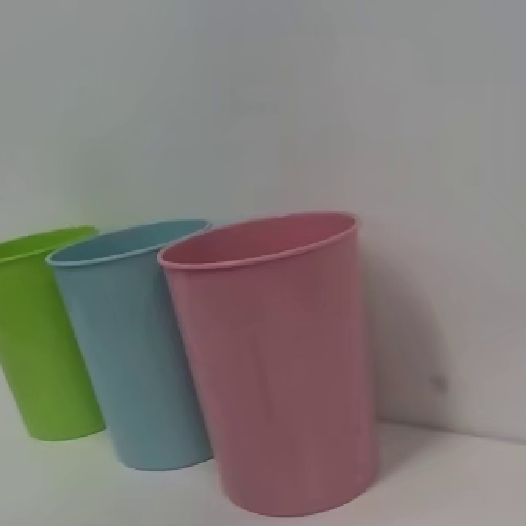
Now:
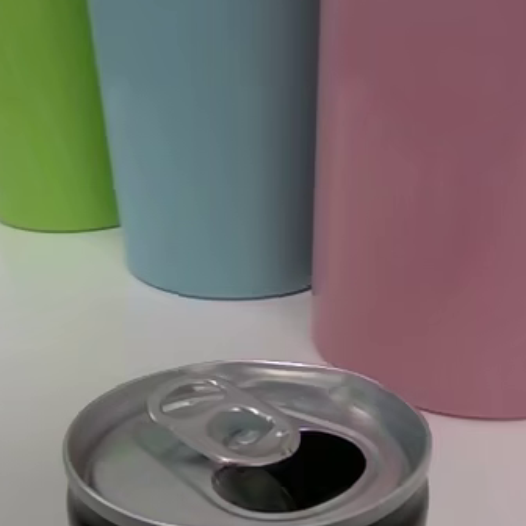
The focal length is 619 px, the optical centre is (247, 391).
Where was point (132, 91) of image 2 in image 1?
[100, 373]
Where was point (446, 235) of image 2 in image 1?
[252, 435]
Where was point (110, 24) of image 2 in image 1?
[84, 344]
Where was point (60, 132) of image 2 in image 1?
[63, 383]
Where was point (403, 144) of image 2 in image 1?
[222, 400]
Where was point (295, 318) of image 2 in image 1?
[211, 474]
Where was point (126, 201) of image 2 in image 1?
[107, 423]
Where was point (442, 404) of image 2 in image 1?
[279, 511]
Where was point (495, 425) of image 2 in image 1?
[307, 517]
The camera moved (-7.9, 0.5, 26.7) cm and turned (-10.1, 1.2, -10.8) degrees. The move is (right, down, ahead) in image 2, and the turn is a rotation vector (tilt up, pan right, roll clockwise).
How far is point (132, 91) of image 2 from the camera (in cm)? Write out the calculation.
In image 1: (100, 373)
Lens distortion: small
With the camera's turn undone = (100, 373) rotated by (10.1, -1.2, 10.8) degrees = (99, 233)
Parallax in y = 233 - 91 = 142 px
Pixels from centre = 233 - 391 = -158 px
Depth = (focal length * move down - pixels from centre * move ahead) / parallax = (619 * 0.5 - (-158) * 26.7) / 142 = (309.5 - (-4218.6)) / 142 = 4528.1 / 142 = 31.9 cm
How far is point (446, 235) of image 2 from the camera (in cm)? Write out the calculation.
In image 1: (252, 435)
Lens distortion: small
With the camera's turn undone = (252, 435) rotated by (10.1, -1.2, 10.8) degrees = (241, 325)
Parallax in x = 241 - 446 = -205 px
Pixels from centre = 241 - 247 = -6 px
Depth = (focal length * move right - pixels from centre * move ahead) / parallax = (619 * (-7.9) - (-6) * 26.7) / (-205) = (-4890.1 - (-160.2)) / (-205) = -4729.9 / (-205) = 23.1 cm
